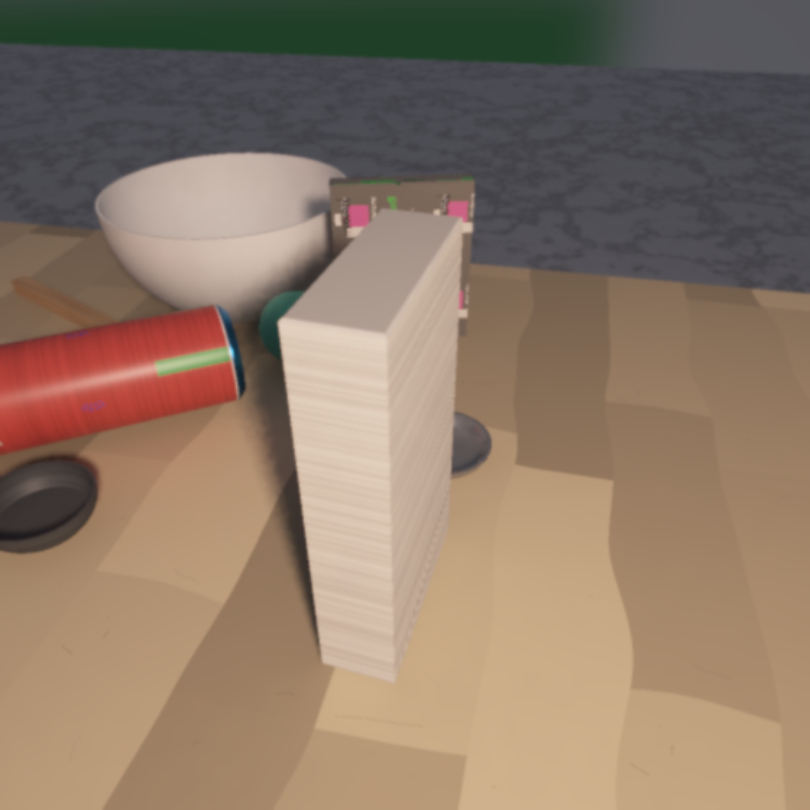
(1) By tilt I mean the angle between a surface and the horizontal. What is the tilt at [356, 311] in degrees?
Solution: Approximately 0°
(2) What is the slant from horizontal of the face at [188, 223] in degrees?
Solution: Approximately 61°
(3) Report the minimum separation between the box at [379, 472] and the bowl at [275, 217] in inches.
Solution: Approximately 6.5 in
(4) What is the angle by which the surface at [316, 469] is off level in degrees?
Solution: Approximately 90°
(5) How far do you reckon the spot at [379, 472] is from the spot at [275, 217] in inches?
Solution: Approximately 15.1 in
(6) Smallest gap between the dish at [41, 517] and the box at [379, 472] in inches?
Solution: Approximately 4.8 in
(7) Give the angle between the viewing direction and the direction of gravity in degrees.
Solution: Approximately 53°
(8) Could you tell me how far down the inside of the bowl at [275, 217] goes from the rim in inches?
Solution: Approximately 2.8 in
